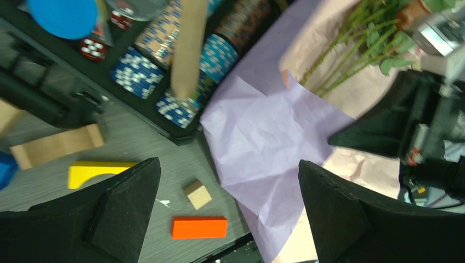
Q: Fill the blank with left or right so the sentence is correct for the camera view: 'The gripper is not to the ___ of the blue disc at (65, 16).'
A: Left
Q: Pushing the black case at (67, 115) from its left side in the image, would it travel toward the edge or the middle of the photo?
A: The middle
Q: Gust hitting the blue block at (9, 165) on its outward-facing side: would it move left or right in the photo?
A: Right
Q: Cropping in from just one edge, from which edge, top or bottom, would the blue disc survive longer than the wooden block at (34, 153)?
A: Bottom
